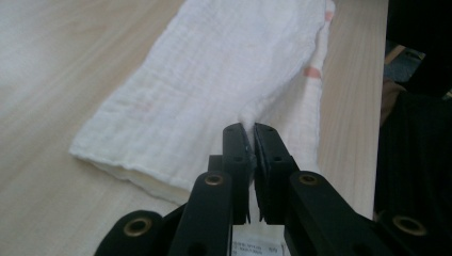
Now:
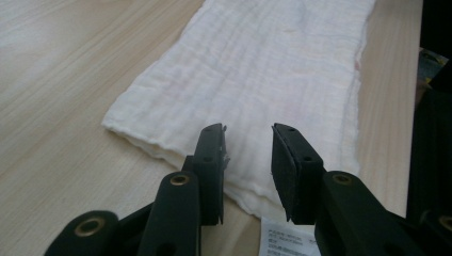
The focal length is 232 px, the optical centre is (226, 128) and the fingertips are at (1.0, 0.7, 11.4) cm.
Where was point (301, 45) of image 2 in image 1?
[262, 58]
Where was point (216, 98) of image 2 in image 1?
[180, 116]
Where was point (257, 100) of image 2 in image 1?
[220, 114]
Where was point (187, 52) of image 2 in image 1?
[150, 75]
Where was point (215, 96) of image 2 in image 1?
[179, 114]
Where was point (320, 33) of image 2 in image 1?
[282, 46]
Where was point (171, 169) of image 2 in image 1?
[138, 190]
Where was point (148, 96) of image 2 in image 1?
[113, 121]
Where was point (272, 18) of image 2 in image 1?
[235, 35]
